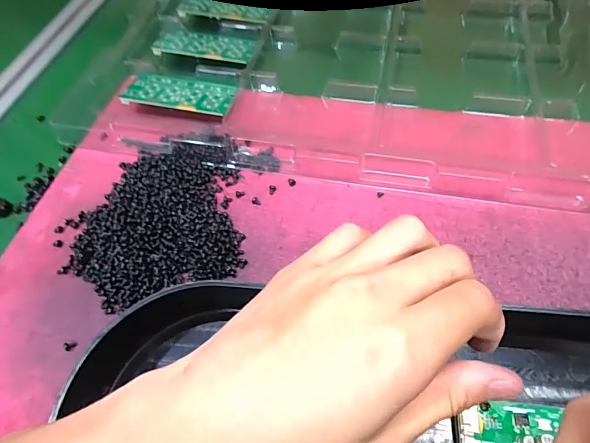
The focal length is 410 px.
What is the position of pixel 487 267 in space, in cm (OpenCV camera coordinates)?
(12.2, 2.9, 25.9)

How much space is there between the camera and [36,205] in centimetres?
31.2

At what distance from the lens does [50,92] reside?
385 mm

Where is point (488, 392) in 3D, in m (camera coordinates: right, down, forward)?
(0.071, 0.063, 0.150)

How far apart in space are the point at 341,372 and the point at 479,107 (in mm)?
279

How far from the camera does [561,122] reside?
31.5 cm

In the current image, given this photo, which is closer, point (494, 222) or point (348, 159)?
point (494, 222)

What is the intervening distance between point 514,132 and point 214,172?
23.4cm

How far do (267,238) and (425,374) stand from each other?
17.0cm

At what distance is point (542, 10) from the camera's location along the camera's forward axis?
1.265 ft

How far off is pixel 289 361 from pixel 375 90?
0.845ft

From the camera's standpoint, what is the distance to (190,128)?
0.339 metres

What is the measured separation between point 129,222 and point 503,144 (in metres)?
0.281

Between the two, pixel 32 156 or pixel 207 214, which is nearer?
pixel 207 214

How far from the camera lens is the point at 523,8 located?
0.383m

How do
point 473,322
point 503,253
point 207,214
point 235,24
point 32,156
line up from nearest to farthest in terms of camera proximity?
point 473,322 < point 503,253 < point 207,214 < point 32,156 < point 235,24

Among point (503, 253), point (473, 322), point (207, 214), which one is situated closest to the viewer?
point (473, 322)

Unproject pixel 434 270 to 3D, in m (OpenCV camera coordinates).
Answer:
(0.053, 0.019, 0.155)

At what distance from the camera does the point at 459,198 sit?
0.289 metres

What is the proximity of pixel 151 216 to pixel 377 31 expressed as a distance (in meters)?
0.299

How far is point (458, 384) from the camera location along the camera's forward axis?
15.0 cm

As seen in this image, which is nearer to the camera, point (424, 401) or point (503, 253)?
point (424, 401)

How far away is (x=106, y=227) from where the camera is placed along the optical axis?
28.3cm
